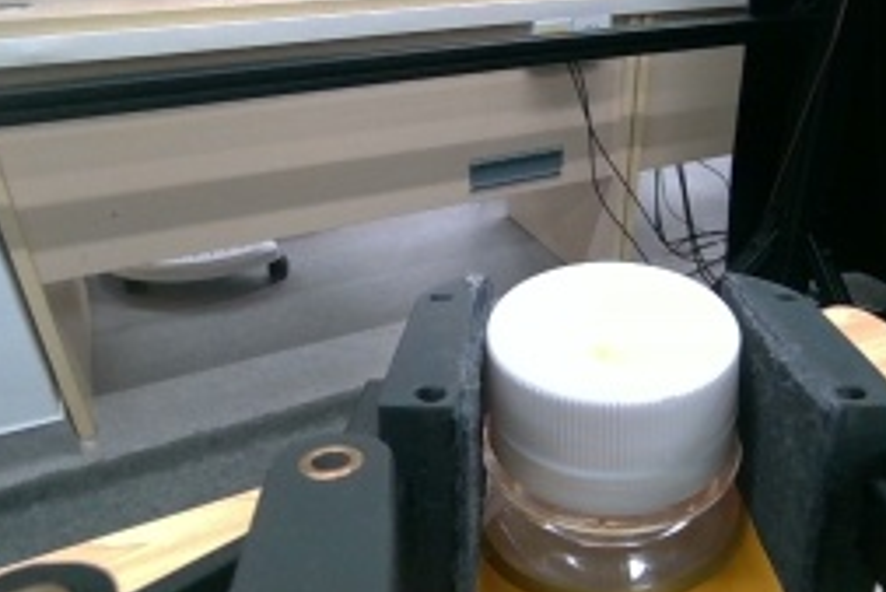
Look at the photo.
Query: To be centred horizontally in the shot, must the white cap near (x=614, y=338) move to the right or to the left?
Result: left
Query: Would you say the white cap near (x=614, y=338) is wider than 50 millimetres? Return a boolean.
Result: False
